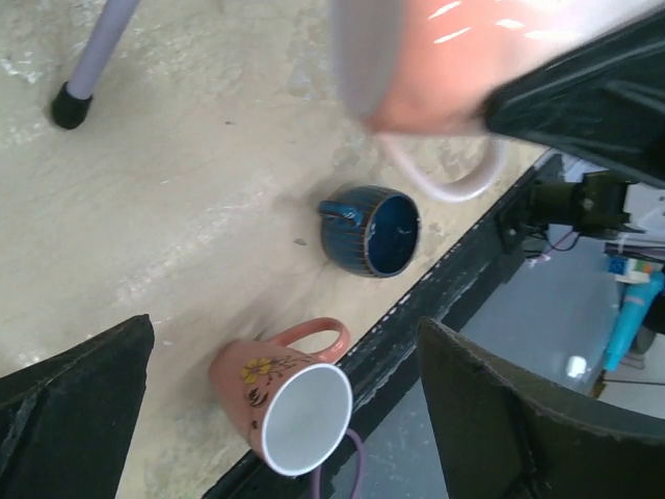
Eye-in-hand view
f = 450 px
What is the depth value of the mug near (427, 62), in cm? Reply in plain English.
The mug near (427, 62) has a depth from the camera of 13.1cm.
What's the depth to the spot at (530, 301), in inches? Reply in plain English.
The estimated depth of the spot at (530, 301) from the camera is 29.2in.
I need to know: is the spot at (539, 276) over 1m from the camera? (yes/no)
no
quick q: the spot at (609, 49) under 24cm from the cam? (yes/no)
yes
